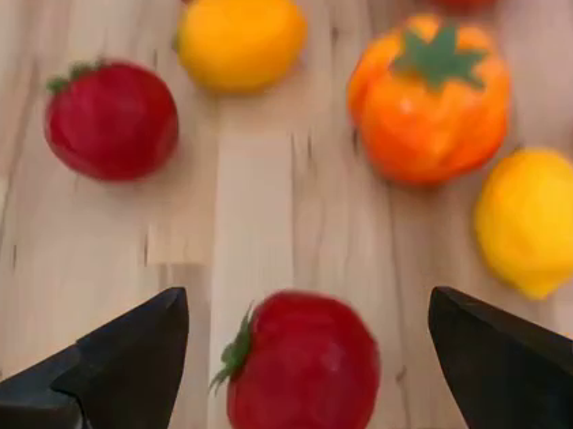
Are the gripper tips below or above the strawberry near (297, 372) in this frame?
above
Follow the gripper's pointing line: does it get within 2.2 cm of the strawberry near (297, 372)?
no
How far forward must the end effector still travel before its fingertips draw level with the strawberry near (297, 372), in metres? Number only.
0.039
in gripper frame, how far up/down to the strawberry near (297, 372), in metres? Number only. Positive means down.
0.049
